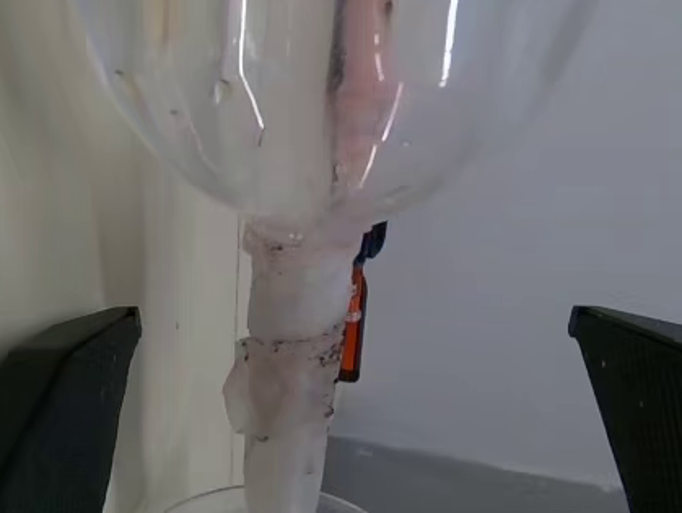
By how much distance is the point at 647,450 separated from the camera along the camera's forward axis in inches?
3.30

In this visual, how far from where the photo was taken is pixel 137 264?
116 millimetres

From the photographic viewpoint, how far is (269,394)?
101mm

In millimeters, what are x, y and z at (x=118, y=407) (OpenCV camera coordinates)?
(-31, 21, 86)

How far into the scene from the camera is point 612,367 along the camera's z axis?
95mm

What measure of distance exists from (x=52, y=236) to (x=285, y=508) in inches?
2.38

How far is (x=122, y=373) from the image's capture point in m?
0.089

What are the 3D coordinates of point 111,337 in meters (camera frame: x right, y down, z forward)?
(-0.031, 0.011, 0.084)

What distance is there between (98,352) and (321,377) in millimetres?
37

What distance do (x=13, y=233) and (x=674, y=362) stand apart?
0.270 ft

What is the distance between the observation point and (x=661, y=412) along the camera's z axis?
8.1 cm

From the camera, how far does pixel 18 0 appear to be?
0.239ft

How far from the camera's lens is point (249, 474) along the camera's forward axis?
108 mm

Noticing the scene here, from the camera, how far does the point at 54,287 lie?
88 mm

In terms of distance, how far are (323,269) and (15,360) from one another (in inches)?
1.68

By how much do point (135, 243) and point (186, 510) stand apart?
0.194 feet

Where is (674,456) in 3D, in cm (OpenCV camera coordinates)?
(3.9, 2.4, 7.8)
